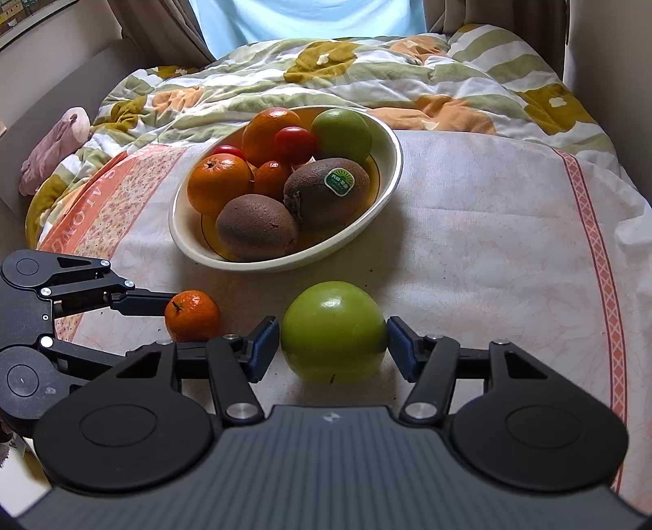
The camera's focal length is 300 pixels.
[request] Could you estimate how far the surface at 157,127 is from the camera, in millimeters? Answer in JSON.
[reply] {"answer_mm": 922}
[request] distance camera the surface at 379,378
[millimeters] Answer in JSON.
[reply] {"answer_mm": 159}
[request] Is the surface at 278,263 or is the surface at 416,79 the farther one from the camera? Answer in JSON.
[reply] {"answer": "surface at 416,79"}
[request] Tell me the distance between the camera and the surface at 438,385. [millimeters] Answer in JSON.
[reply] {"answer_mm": 66}
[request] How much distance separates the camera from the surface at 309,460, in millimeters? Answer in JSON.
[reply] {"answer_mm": 43}
